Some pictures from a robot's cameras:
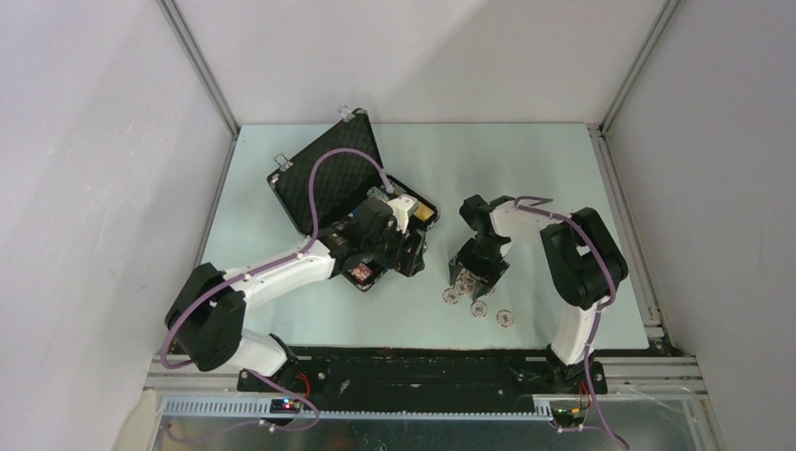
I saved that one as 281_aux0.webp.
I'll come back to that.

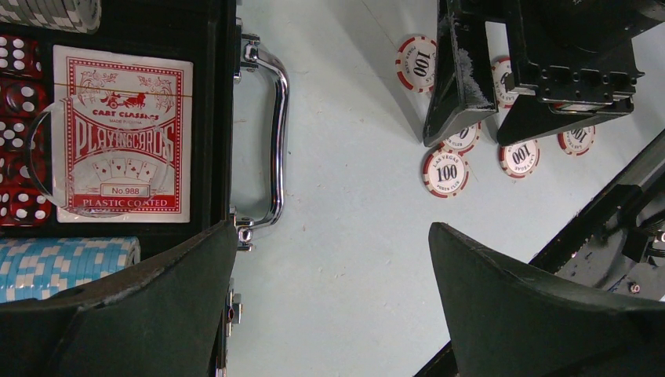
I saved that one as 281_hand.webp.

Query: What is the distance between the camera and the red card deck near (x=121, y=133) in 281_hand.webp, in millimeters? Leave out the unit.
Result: 176
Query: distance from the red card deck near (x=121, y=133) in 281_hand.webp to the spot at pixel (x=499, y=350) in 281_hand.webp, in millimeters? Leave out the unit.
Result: 192
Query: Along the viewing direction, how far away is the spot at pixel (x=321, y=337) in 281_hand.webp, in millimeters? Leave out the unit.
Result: 252
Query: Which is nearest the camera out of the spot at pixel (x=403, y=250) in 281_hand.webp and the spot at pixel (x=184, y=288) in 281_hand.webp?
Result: spot at pixel (x=184, y=288) in 281_hand.webp
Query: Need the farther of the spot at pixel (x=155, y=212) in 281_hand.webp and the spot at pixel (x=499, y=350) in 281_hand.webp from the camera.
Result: spot at pixel (x=155, y=212) in 281_hand.webp
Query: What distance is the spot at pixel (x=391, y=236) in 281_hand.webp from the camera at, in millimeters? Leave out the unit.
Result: 259
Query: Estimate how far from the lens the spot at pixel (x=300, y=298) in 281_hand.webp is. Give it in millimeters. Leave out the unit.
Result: 244
